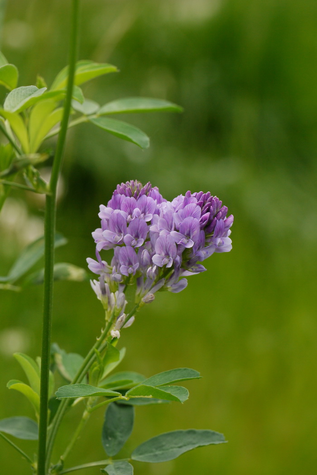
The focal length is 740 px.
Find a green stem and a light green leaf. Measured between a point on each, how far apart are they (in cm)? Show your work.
Green stem: at (79, 377), depth ≈ 20.4 cm
Light green leaf: at (175, 445), depth ≈ 21.9 cm
Gap across the image ≈ 3.5 cm
Depth gap = 21.9 − 20.4 = 1.5 cm
Total distance = √(gap across the image² + depth gap²) = √(3.5² + 1.5²) = 3.8 cm
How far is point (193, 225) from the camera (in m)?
0.20
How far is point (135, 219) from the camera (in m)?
0.20
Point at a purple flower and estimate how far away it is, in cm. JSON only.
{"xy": [165, 251], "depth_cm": 20.1}
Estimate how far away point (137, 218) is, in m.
0.20
